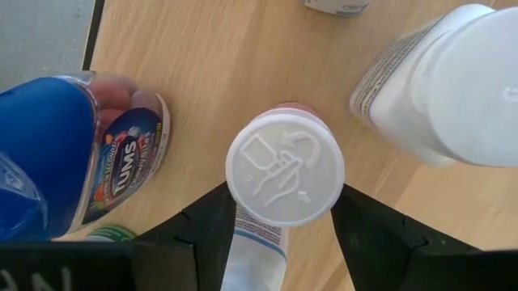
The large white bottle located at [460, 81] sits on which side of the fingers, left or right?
Right.
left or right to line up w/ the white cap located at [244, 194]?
Left.
